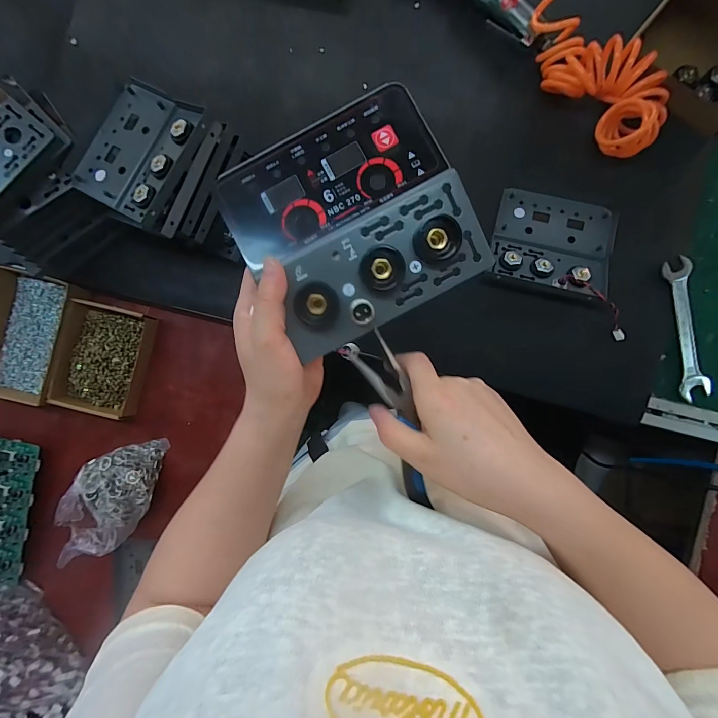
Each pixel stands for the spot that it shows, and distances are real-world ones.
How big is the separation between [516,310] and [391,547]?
0.424m

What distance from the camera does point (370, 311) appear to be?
0.817ft

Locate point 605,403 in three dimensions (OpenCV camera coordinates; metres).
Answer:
(0.356, 0.065, 0.517)

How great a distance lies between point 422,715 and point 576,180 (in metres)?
0.607

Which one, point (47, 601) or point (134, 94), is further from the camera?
point (47, 601)

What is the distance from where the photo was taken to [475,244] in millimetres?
251

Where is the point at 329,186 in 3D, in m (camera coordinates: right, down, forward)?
(-0.021, -0.121, 0.251)

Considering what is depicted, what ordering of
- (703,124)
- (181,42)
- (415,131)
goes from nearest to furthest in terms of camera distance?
(415,131) < (703,124) < (181,42)

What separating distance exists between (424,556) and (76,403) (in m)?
0.657

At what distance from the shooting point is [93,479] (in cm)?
54.4

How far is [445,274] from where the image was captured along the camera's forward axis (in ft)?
0.832

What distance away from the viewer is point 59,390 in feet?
1.968

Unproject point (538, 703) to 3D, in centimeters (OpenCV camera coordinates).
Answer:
(7.5, 14.4, 15.0)

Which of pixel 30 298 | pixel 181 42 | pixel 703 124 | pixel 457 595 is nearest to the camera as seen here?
pixel 457 595

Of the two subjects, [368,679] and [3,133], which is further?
[3,133]

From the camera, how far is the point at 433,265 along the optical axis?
0.251m

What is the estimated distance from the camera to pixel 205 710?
0.150 m

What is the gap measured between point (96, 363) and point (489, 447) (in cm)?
62.9

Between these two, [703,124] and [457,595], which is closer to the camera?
[457,595]

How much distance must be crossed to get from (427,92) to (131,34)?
0.482 metres

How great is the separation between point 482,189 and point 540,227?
0.098m

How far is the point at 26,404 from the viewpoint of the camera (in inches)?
24.50

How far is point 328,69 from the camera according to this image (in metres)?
0.552
